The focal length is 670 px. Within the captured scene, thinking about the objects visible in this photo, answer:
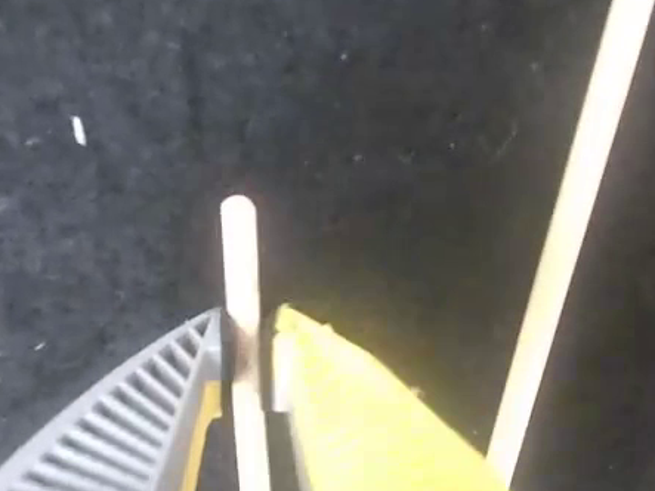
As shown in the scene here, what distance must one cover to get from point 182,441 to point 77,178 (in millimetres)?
46

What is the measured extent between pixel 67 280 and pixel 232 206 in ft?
0.10

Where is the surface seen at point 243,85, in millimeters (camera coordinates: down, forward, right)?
(-26, 107, -14)

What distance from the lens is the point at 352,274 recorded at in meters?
0.12

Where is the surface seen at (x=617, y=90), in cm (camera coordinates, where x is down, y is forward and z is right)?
(-2.6, 11.5, 4.9)

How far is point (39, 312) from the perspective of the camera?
0.12 m

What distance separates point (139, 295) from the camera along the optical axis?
11.8 cm

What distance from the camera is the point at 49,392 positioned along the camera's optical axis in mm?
122

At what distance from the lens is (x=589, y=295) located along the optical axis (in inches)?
5.07

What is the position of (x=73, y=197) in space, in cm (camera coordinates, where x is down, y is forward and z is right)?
(-0.8, 11.0, -4.2)

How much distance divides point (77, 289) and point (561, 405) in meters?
0.10

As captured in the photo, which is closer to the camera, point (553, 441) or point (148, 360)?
point (148, 360)

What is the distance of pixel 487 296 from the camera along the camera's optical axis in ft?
0.41

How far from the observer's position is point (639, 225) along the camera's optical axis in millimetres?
125

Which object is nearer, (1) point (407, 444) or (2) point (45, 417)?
(1) point (407, 444)

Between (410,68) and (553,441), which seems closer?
(410,68)

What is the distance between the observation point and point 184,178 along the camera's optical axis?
0.11 m

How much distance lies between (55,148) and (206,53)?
0.095ft

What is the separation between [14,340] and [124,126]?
0.04m

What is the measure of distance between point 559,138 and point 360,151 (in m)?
0.03

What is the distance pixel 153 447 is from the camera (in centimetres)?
9.1
